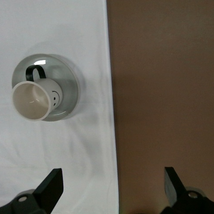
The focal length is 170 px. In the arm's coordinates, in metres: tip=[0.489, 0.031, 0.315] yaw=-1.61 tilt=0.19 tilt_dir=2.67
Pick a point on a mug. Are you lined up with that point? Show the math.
Mug: pixel (32, 101)
Going straight down, the gripper lands at: (129, 96)
Gap right in the image ≈ -0.269 m
Gap up in the image ≈ -0.014 m
Image right, in the arm's axes = (cos(yaw), sin(yaw)) = (cos(-1.61), sin(-1.61)) = (-0.039, -0.999)
Image up, in the arm's axes = (-sin(yaw), cos(yaw)) = (0.999, -0.039)
Move = gap right × image right + gap up × image up = -0.269 × (-0.039, -0.999) + (-0.014) × (0.999, -0.039) = (-0.003, 0.269) m
Goal = tip + move = (0.489, 0.031) + (-0.003, 0.269) = (0.486, 0.300) m
Length of the move = √((-0.003)² + 0.269²) = 0.269 m
Lined up (within 0.02 m)? 0.269 ≥ 0.02, so no
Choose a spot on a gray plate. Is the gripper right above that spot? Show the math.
Gray plate: pixel (68, 82)
Going straight down, the gripper lands at: (129, 96)
Gap right in the image ≈ -0.162 m
Gap up in the image ≈ 0.039 m
Image right, in the arm's axes = (cos(yaw), sin(yaw)) = (cos(-1.61), sin(-1.61)) = (-0.039, -0.999)
Image up, in the arm's axes = (-sin(yaw), cos(yaw)) = (0.999, -0.039)
Move = gap right × image right + gap up × image up = -0.162 × (-0.039, -0.999) + 0.039 × (0.999, -0.039) = (0.045, 0.160) m
Goal = tip + move = (0.489, 0.031) + (0.045, 0.160) = (0.534, 0.191) m
Length of the move = √(0.045² + 0.160²) = 0.166 m
Lined up (within 0.02 m)? 0.166 ≥ 0.02, so no
